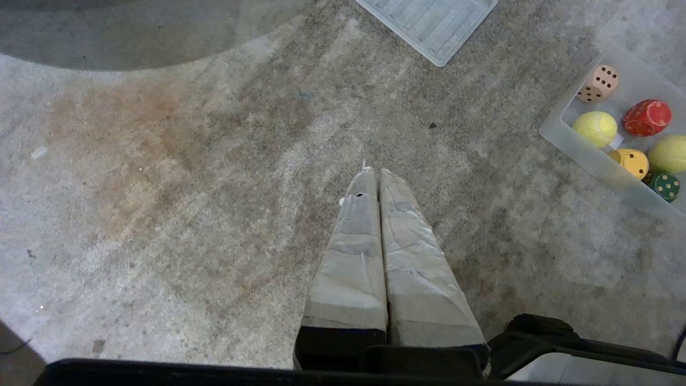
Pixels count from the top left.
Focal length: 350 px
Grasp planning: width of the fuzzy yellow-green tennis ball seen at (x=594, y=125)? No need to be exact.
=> I'd put it at 63 millimeters.
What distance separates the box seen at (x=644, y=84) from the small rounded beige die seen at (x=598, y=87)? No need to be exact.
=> About 88 millimeters apart.
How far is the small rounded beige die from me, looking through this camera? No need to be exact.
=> I'd say 597 millimeters.
